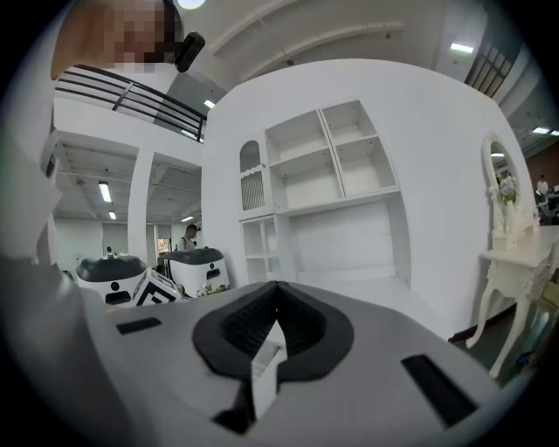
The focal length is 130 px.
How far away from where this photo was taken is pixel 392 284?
576 millimetres

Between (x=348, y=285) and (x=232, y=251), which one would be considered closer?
(x=348, y=285)

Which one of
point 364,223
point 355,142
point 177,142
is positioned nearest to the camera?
point 355,142

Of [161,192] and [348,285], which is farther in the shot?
[161,192]

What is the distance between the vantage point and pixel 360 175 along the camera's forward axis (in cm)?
80.5

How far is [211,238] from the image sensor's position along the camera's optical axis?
165.4 centimetres

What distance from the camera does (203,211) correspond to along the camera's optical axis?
1.822 m

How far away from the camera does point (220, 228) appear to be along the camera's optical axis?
1542 mm

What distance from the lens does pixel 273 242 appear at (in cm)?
115.0

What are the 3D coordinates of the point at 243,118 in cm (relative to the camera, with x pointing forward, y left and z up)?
(145.0, 46.5, 131.4)

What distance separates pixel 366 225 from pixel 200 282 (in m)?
1.364

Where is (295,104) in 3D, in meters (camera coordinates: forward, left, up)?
(1.066, -0.168, 1.141)

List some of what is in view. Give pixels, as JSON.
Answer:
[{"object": "white dressing table", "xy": [523, 253]}]

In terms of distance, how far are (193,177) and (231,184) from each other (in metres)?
1.539

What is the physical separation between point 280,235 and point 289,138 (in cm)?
78.9

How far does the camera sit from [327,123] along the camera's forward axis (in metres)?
0.819

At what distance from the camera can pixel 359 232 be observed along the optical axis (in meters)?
0.809

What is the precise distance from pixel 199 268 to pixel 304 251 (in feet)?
2.931
